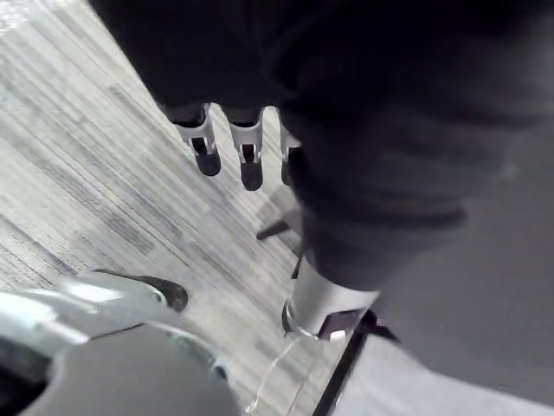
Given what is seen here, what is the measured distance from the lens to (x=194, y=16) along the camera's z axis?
0.06m

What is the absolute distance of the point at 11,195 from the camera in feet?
1.50

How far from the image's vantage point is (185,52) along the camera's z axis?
2.60 inches

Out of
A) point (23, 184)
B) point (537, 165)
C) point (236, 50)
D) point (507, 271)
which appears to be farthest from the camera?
point (23, 184)

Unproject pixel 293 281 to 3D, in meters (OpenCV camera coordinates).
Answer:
(0.023, 0.168, 0.681)

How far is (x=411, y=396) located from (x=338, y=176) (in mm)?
694

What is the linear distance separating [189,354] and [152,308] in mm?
168

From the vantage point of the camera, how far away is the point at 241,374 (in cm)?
60.5

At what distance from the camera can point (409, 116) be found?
0.166 feet

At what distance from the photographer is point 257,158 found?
17.9 cm

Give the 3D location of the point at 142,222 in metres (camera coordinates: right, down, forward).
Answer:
(-0.291, 0.012, 0.540)

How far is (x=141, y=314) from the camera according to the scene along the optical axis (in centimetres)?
23.9

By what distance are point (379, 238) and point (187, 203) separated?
56.2cm

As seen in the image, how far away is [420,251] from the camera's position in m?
0.07

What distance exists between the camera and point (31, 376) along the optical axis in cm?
11.4

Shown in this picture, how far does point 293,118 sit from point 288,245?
2.047 ft

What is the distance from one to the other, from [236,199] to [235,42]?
580 mm

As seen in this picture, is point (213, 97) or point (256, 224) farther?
point (256, 224)

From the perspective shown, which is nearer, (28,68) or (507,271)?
(507,271)

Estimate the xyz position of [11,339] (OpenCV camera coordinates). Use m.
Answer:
(-0.128, 0.058, 0.122)

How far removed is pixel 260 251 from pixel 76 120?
0.46m

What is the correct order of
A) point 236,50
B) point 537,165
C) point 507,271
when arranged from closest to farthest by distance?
point 236,50 < point 537,165 < point 507,271

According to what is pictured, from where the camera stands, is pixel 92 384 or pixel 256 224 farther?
pixel 256 224
